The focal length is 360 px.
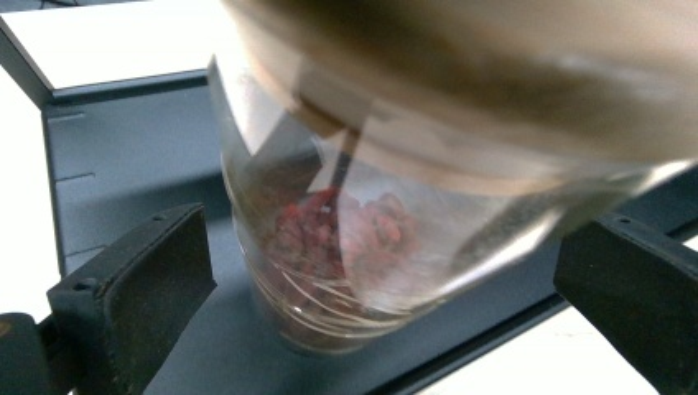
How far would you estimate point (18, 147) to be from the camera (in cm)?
18.7

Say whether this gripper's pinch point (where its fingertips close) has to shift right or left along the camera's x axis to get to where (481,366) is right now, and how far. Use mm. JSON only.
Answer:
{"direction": "right", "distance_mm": 57}

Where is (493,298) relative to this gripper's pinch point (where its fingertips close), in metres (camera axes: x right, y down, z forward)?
(0.064, 0.046, 0.070)

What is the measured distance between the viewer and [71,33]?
0.228 m

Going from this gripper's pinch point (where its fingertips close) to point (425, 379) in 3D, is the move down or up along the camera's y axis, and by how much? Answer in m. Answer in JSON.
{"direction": "down", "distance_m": 0.074}

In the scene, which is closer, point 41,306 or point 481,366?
point 41,306

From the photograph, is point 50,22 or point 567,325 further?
point 50,22

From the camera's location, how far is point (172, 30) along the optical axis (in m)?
0.246

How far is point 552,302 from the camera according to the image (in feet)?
0.606

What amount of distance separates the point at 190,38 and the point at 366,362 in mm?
234

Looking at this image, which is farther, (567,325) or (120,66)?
(120,66)

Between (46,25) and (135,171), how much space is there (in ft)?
0.454

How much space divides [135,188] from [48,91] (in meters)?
0.071

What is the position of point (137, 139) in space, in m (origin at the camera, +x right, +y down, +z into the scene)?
(-0.112, -0.031, 0.189)

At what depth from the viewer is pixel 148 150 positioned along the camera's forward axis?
187 millimetres

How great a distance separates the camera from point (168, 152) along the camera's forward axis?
0.189m

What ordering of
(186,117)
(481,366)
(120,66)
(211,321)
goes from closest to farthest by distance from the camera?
(211,321) → (481,366) → (186,117) → (120,66)

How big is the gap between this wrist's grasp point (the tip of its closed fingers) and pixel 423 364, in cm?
8.8

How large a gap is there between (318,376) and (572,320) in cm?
14.8

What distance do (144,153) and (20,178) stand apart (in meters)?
0.061

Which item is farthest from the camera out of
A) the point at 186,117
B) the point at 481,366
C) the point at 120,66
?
the point at 120,66

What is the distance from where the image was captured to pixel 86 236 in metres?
0.161

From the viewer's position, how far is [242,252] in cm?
16.9

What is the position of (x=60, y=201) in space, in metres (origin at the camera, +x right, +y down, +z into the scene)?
(-0.136, 0.002, 0.167)

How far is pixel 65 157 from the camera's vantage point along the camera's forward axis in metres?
0.177

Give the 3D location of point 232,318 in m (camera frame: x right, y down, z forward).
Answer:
(-0.050, 0.053, 0.155)

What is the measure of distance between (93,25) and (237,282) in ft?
0.678
